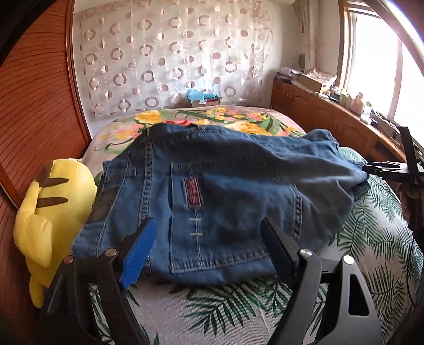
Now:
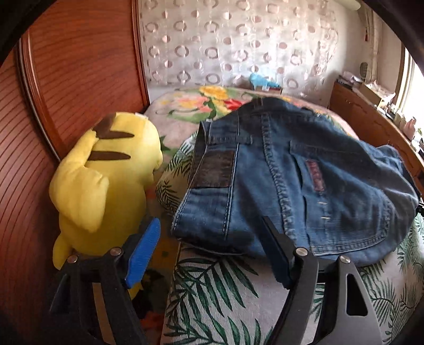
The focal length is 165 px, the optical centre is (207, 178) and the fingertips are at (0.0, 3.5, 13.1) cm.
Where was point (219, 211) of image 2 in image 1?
[95, 240]
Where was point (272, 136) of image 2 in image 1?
[154, 164]
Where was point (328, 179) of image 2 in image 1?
[209, 193]
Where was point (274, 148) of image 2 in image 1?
[155, 175]
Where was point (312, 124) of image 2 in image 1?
[195, 140]
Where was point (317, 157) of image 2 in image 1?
[201, 172]
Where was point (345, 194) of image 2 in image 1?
[229, 204]
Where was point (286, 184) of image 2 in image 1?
[151, 210]
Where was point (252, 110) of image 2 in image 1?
[140, 142]
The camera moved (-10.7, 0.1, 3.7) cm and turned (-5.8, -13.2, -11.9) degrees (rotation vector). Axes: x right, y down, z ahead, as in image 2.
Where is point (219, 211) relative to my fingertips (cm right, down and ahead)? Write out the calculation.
Match in image 1: (95, 240)
Lens distortion: too large to triangulate
Depth ≈ 13.6 cm
Right of the camera = (x − centre x) × depth / focal length = (219 − 207) × 13.6 / 165 = 1.0 cm
Down from the camera = (y − centre y) × depth / focal length = (211 − 178) × 13.6 / 165 = 2.7 cm
From the fingertips = (right, down, depth) − fingertips = (1.0, 2.7, 13.6) − (0.0, 3.5, 13.1) = (1.0, -0.8, 0.5) cm
Between the fingers? maybe
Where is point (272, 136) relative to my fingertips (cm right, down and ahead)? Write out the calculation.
Match in image 1: (154, 164)
Lens distortion: too large to triangulate
Depth ≈ 21.1 cm
Right of the camera ≈ 9.0 cm
Down from the camera ≈ -5.8 cm
From the fingertips = (right, down, depth) − fingertips = (9.0, -5.8, 21.1) − (0.0, 3.5, 13.1) = (9.0, -9.3, 8.0) cm
Between the fingers? no
